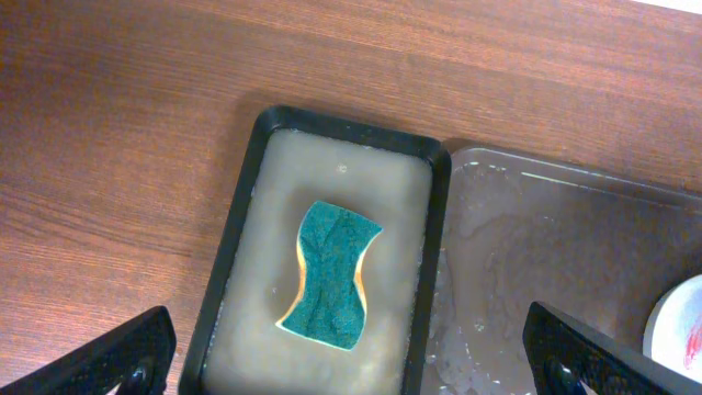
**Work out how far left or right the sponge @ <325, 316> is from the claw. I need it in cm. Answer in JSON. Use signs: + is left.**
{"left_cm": 2.2}

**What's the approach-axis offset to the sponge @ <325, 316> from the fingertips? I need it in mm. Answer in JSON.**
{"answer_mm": 148}

